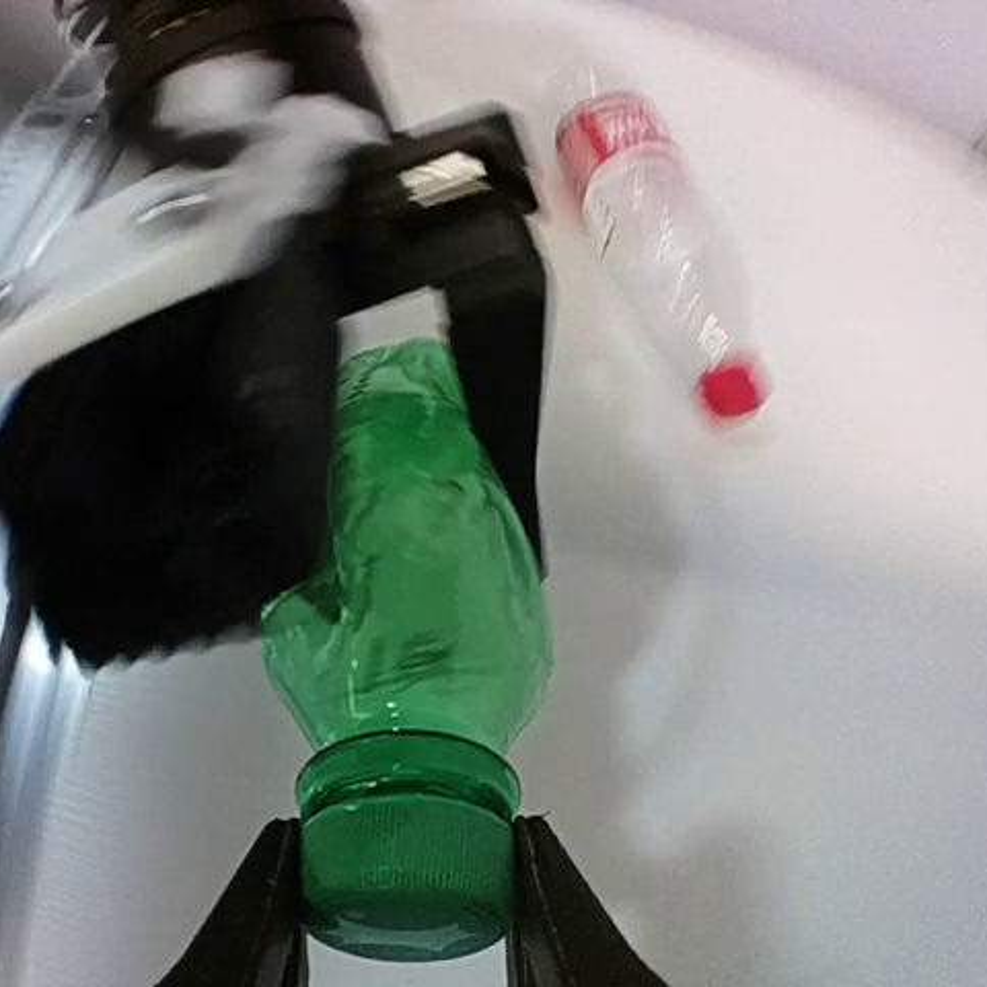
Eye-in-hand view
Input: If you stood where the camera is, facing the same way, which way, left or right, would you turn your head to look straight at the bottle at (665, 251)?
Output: Right.
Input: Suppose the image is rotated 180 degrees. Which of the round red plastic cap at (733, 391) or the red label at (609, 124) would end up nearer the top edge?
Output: The round red plastic cap.
